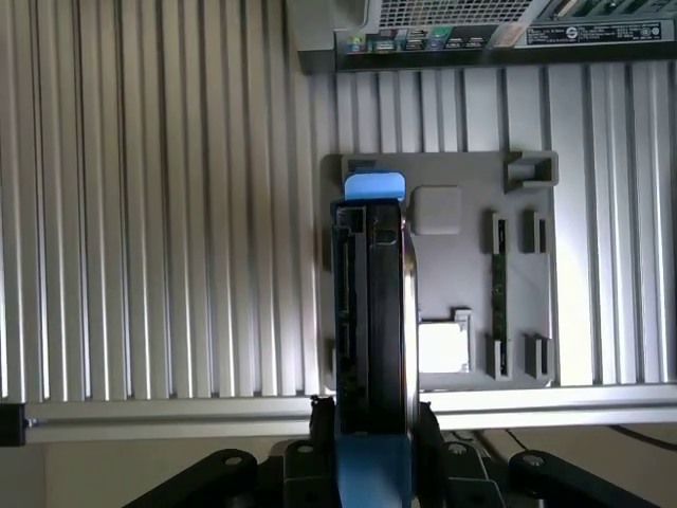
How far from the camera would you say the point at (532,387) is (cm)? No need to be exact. The depth is 38 cm.
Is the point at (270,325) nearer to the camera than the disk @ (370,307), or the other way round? The disk @ (370,307) sits closer.
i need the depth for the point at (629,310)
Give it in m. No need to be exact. 0.38 m from the camera.
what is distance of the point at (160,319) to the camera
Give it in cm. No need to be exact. Around 39 cm.
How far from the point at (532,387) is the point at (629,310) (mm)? I get 116 mm.
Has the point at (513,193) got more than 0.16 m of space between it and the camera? yes
